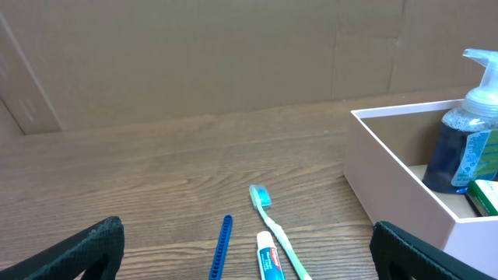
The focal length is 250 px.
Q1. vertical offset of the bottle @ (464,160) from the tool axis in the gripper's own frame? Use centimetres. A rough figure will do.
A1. down by 8 cm

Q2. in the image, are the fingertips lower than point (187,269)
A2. no

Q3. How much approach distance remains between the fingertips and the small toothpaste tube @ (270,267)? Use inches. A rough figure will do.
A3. 4 in

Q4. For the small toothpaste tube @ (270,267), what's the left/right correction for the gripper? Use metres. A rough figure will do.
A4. right by 0.02 m

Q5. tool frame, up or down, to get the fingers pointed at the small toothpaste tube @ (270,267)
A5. down

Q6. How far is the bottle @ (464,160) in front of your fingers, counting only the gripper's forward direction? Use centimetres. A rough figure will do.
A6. 18 cm

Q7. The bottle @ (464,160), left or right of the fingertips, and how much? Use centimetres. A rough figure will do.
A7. right by 25 cm

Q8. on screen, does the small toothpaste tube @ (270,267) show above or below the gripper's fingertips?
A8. below

